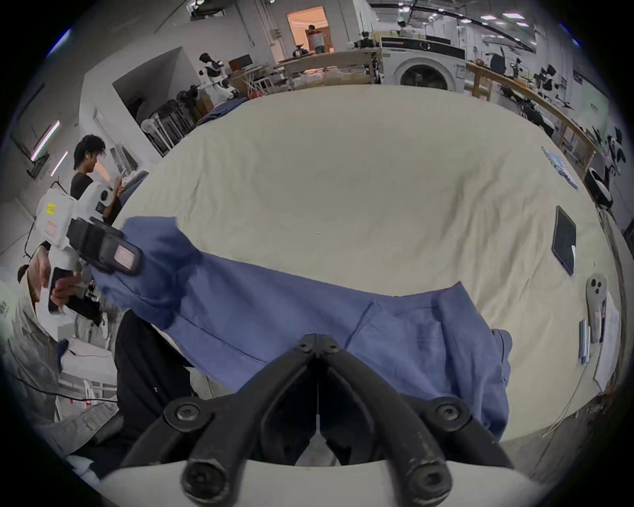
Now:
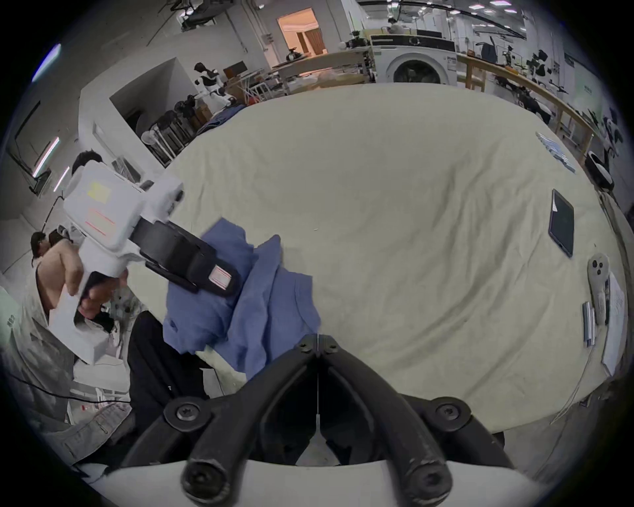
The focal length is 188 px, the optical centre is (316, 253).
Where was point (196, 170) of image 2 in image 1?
[194, 162]
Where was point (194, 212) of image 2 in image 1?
[189, 204]
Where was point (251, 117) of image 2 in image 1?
[253, 111]
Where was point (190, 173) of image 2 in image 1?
[187, 164]
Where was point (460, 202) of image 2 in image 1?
[468, 213]
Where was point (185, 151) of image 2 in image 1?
[183, 142]
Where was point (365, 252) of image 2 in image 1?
[370, 260]
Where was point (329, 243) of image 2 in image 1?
[332, 248]
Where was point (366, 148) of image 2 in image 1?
[373, 150]
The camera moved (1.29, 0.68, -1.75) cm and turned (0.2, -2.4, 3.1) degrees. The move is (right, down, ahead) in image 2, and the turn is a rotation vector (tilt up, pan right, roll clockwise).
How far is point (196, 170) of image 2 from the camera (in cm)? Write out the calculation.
In image 1: (194, 162)
Lens distortion: too large to triangulate
Depth ≈ 55.5 cm
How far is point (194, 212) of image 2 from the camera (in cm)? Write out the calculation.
In image 1: (189, 204)
Lens distortion: too large to triangulate
Depth ≈ 42.2 cm
